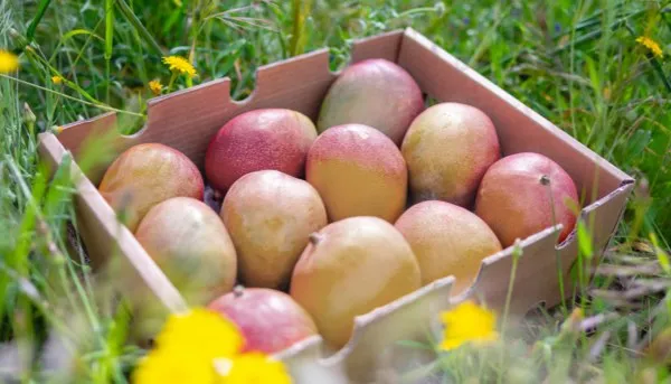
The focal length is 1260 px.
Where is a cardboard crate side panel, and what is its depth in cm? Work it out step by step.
Pixel: (504, 113)
Edges: (402, 44), (616, 187)
Apparent size = sqrt((616 - 402)**2 + (187 - 44)**2) = 257 px
Actual size ~ 20.7 cm
Distance = focal length * actual size / apparent size = 1260 * 20.7 / 257 = 101.5 cm
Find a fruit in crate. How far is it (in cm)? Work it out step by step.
Pixel: (352, 273)
Edges: (306, 310), (402, 235)
Apparent size = sqrt((402 - 306)**2 + (310 - 235)**2) = 122 px
Actual size ~ 8.0 cm
Distance = focal length * actual size / apparent size = 1260 * 8.0 / 122 = 82.6 cm
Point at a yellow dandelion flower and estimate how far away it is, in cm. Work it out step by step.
Pixel: (200, 335)
Edges: (160, 333), (243, 338)
Apparent size = sqrt((243 - 160)**2 + (338 - 333)**2) = 83 px
Actual size ~ 4.6 cm
Distance = focal length * actual size / apparent size = 1260 * 4.6 / 83 = 69.8 cm
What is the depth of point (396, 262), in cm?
84.5
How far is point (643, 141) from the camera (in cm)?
104.8
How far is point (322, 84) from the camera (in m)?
1.060
